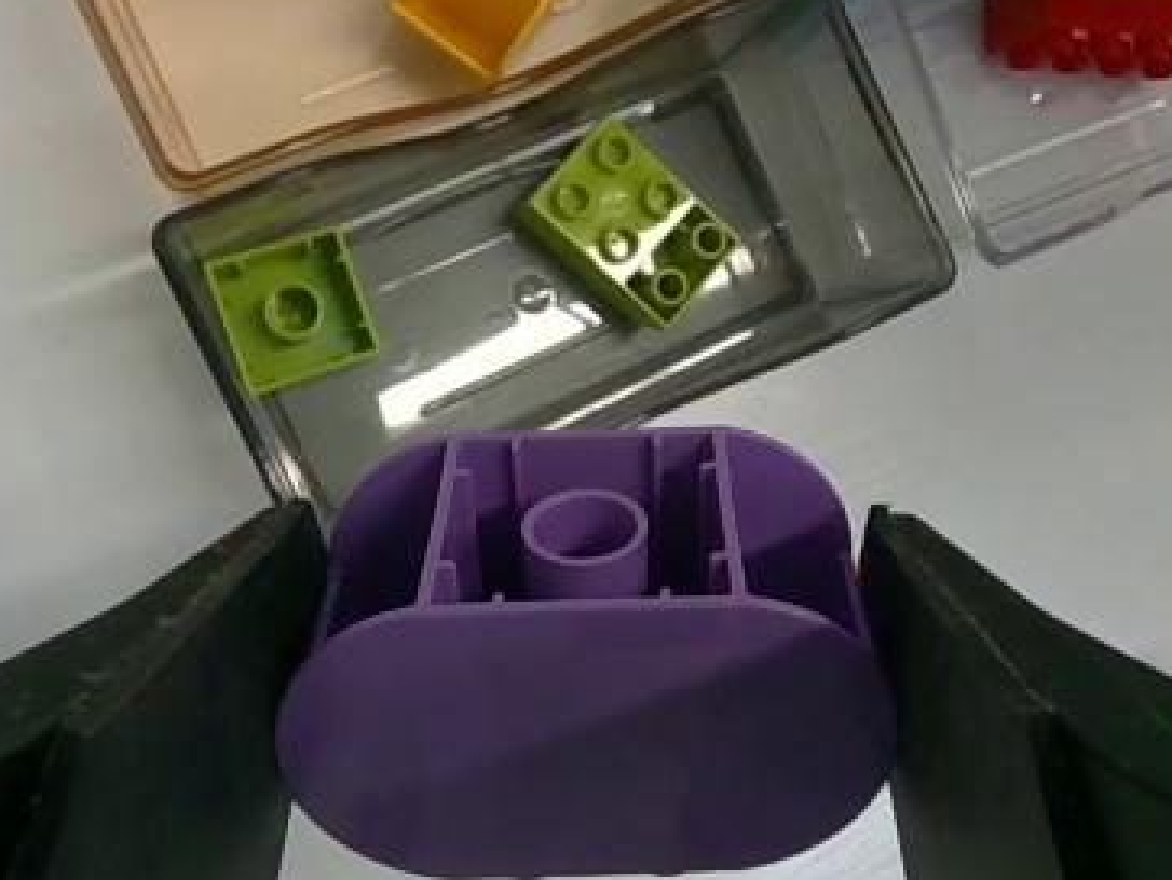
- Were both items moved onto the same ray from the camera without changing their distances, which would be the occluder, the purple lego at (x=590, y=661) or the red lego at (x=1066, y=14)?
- the purple lego
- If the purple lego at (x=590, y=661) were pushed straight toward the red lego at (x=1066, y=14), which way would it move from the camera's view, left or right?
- right
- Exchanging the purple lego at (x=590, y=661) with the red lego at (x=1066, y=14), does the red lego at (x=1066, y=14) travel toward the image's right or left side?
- left
